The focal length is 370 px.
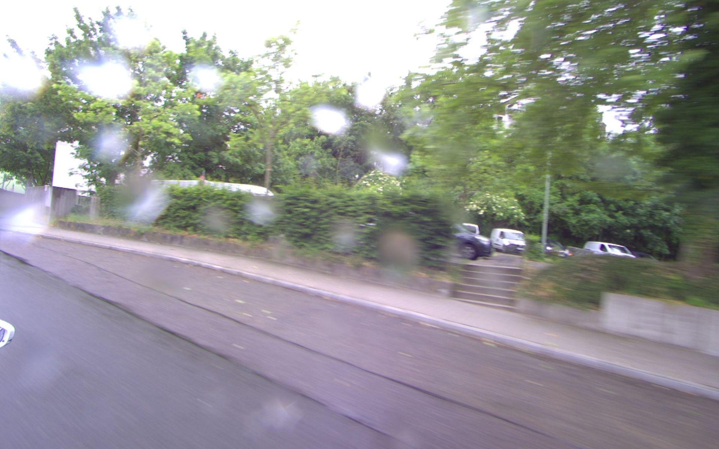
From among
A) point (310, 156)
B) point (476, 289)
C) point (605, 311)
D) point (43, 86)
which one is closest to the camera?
point (605, 311)

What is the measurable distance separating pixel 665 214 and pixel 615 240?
4212 millimetres

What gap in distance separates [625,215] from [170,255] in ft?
112

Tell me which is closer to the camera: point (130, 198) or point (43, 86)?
point (130, 198)

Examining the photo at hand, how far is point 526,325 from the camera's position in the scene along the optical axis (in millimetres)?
7126

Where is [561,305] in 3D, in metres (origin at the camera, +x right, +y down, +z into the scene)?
(4.18, 1.42, 7.70)

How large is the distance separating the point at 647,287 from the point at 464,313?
3.50 meters

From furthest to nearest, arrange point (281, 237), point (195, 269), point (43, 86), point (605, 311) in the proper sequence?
1. point (43, 86)
2. point (281, 237)
3. point (195, 269)
4. point (605, 311)

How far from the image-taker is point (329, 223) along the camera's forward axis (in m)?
11.3

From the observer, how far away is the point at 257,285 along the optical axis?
8.72 m

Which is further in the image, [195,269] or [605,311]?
[195,269]

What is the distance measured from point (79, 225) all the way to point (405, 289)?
47.1 ft

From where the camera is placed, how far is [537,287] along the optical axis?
27.1ft

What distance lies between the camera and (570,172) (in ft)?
32.0

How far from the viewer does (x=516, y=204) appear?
101ft

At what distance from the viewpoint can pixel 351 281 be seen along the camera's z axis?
32.3ft

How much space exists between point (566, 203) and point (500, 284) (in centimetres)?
2431

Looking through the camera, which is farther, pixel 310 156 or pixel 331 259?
pixel 310 156

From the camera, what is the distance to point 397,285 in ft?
31.6

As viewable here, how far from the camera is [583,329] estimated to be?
7307 millimetres

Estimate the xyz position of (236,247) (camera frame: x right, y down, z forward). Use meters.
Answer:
(-4.25, 0.42, 12.55)

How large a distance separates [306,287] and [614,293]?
6.31 metres

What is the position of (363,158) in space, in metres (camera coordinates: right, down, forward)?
(0.24, -7.56, 38.12)
